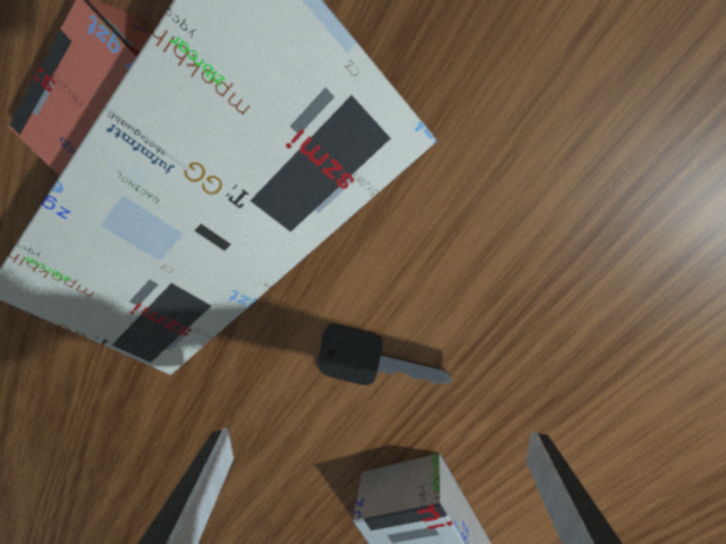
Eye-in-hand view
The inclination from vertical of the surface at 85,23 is 90 degrees.
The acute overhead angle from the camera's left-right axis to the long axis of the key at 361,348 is 10 degrees.
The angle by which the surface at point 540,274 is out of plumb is 90 degrees.
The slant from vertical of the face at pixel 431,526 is 90 degrees.
